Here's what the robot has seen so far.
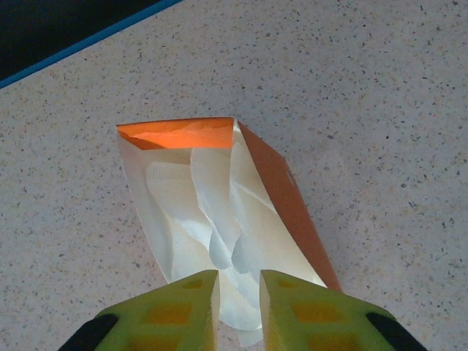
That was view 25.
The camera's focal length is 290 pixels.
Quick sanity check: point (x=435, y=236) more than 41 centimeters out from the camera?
no
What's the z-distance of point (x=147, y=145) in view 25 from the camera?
around 12.2 centimeters
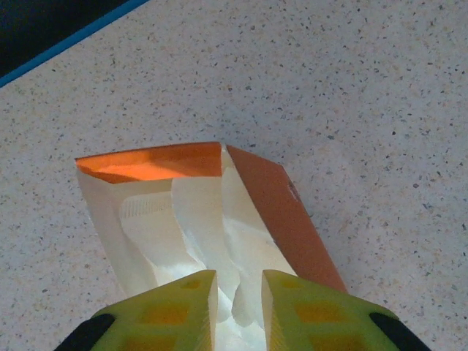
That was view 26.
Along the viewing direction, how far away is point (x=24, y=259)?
around 22.9 centimeters
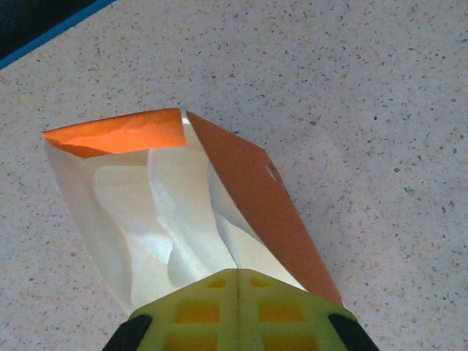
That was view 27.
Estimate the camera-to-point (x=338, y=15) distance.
around 22.1 centimeters
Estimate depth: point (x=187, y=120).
around 8.4 centimeters
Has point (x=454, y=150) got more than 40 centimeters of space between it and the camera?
no
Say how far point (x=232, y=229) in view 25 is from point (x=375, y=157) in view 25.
around 16.4 centimeters
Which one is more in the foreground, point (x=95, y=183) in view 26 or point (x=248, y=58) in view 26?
point (x=95, y=183) in view 26
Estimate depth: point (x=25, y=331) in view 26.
around 21.9 centimeters
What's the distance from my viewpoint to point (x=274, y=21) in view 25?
around 26.0 centimeters
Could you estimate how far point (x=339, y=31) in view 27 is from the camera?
around 21.9 centimeters
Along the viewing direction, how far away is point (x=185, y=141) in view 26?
around 22.5 centimeters
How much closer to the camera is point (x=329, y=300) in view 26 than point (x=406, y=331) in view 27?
11.5 centimeters
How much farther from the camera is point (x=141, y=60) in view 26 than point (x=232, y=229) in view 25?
12.9 centimeters
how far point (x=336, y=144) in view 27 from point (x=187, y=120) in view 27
around 15.1 centimeters
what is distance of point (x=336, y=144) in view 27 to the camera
around 20.7 centimeters
